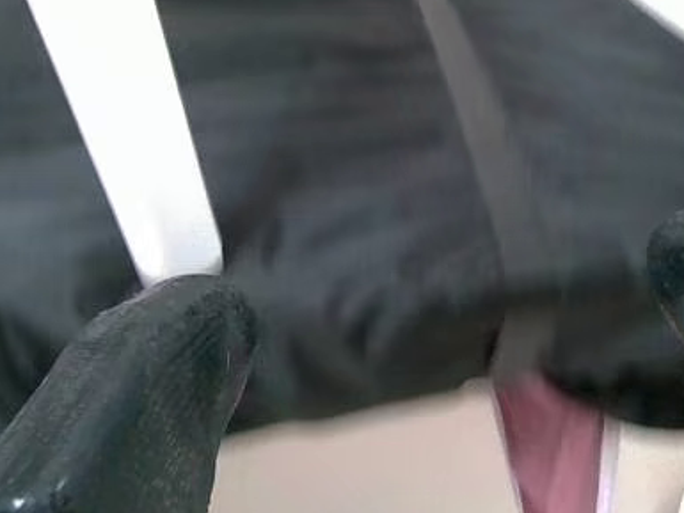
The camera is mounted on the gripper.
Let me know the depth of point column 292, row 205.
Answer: About 0.258 meters from the camera.
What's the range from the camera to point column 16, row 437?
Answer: That's 0.067 meters.
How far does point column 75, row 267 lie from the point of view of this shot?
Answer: Its depth is about 0.235 meters.
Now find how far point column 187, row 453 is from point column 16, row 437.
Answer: ~0.019 meters
